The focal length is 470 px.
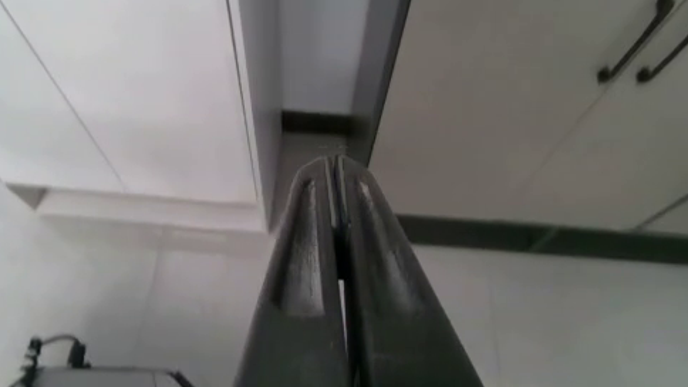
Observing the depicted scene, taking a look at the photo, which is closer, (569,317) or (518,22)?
(518,22)

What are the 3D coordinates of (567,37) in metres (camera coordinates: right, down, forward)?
(0.297, -0.208, 0.652)

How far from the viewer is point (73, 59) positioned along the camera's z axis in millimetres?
649

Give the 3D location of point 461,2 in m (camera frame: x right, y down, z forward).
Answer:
(0.141, -0.234, 0.586)

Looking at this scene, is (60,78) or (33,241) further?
(33,241)

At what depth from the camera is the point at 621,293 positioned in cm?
113.1

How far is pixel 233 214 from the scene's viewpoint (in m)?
1.043

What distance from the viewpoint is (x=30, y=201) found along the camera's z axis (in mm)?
979

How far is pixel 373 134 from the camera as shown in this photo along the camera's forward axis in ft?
2.859

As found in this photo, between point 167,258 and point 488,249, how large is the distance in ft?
2.400

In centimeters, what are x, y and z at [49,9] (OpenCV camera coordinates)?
(-37.4, -23.4, 55.8)

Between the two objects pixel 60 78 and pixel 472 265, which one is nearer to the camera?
pixel 60 78

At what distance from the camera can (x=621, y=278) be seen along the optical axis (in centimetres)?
114.1

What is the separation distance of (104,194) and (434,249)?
0.765 m

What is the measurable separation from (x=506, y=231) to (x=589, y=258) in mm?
200

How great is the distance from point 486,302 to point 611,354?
29.8 cm

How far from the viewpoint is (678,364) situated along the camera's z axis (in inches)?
43.34

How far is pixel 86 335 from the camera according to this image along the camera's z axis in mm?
919

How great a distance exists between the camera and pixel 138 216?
1.007 m

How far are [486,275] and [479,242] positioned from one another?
7.9 centimetres

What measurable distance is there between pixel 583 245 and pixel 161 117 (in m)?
0.994
